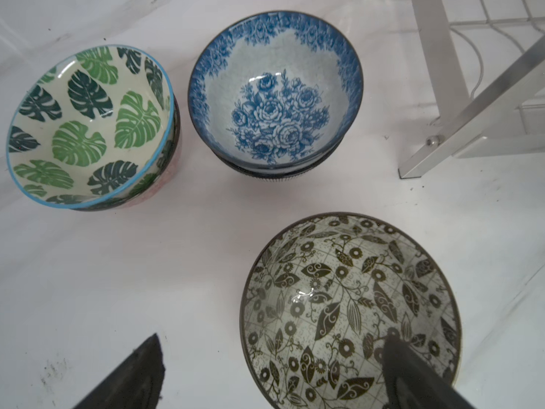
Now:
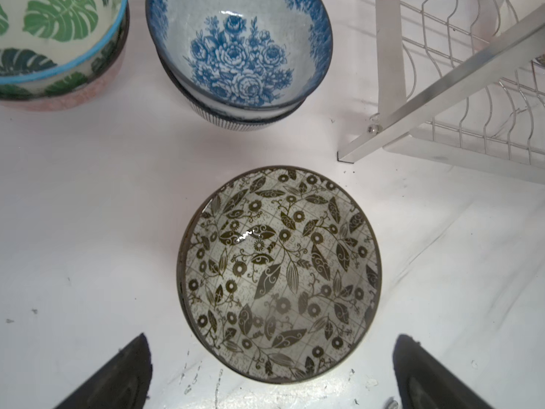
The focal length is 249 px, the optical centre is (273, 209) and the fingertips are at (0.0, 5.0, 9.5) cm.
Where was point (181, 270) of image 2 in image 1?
[241, 325]
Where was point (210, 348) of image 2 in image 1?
[275, 404]
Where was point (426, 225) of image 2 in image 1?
[543, 232]
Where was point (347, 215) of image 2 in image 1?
[412, 260]
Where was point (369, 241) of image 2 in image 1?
[442, 291]
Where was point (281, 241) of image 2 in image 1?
[338, 279]
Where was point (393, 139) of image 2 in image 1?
[464, 145]
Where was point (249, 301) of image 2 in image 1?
[309, 343]
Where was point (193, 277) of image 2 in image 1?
[252, 331]
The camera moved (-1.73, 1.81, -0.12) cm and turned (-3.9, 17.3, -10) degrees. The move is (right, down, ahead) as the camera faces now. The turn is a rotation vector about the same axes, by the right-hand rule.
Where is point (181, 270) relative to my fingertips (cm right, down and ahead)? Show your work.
Same point in image 1: (241, 325)
Lens distortion: small, but non-square pixels can throw off triangulation
Depth ≈ 13.4 cm
Right of the camera ≈ -5.0 cm
Down from the camera ≈ 3.1 cm
Offset = (right, down, depth) − fingertips = (-5.0, 3.1, 13.4) − (0.0, 5.0, 9.5) = (-5.0, -1.9, 3.9) cm
If I closed now, would that point be between the fingertips? no
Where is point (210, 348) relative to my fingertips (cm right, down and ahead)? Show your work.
Same point in image 1: (275, 404)
Lens distortion: small, but non-square pixels can throw off triangulation
Depth ≈ 13.0 cm
Right of the camera ≈ -3.3 cm
Down from the camera ≈ 6.8 cm
Offset = (right, down, depth) − fingertips = (-3.3, 6.8, 13.0) − (0.0, 5.0, 9.5) = (-3.3, 1.8, 3.5) cm
If I closed now, would that point be between the fingertips? no
